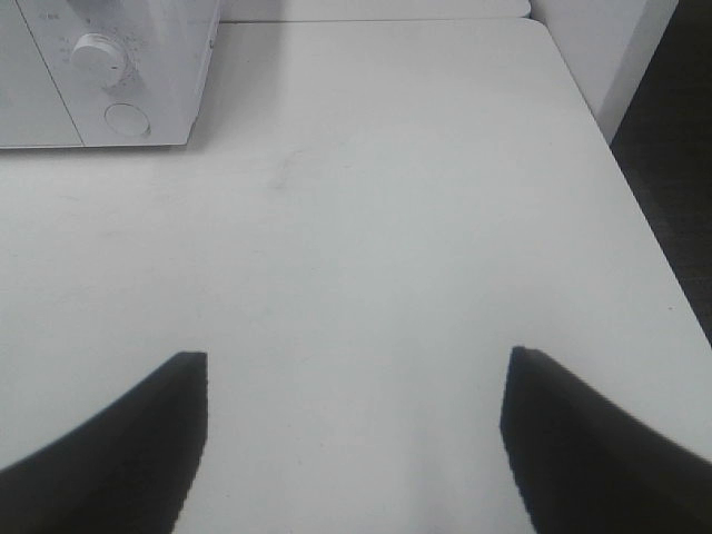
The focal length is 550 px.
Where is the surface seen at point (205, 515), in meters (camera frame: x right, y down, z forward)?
(-0.088, 0.157, 0.326)

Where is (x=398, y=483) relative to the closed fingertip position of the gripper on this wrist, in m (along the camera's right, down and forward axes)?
(0.025, 0.111, 0.215)

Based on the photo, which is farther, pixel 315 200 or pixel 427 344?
pixel 315 200

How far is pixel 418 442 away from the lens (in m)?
0.350

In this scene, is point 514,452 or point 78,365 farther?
point 78,365

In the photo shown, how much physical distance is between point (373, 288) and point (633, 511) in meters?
0.356

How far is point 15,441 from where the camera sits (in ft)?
1.160

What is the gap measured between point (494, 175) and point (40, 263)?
391 mm

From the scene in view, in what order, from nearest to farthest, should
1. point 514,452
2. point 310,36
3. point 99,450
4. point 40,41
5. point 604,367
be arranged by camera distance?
point 99,450 → point 514,452 → point 604,367 → point 40,41 → point 310,36

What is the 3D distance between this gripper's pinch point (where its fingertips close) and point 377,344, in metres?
0.278

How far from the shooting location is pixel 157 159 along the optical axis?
0.522m

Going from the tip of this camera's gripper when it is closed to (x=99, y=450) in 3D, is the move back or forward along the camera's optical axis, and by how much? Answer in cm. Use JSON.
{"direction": "back", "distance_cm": 4.2}

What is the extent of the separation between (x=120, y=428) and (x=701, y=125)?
2.042m

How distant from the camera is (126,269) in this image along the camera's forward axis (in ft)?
1.441

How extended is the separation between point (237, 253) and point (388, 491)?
0.216m

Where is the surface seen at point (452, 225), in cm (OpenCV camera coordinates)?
(8.1, -1.7, 47.1)

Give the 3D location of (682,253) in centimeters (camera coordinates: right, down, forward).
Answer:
(82.2, 1.9, 141.4)

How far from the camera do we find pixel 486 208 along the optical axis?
1.588 feet

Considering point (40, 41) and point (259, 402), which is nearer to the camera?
point (259, 402)

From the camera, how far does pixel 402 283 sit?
1.410ft

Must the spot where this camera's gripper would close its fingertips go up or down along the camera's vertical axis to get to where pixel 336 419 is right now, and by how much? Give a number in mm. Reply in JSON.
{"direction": "down", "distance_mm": 82}

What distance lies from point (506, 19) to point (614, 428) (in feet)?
2.282

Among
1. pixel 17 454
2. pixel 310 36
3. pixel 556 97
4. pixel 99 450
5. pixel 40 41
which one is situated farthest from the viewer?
pixel 310 36

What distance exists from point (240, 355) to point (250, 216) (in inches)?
5.25

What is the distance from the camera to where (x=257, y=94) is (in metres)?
0.589

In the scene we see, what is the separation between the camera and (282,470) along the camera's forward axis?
34.1 cm

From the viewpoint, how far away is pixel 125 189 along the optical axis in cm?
49.7
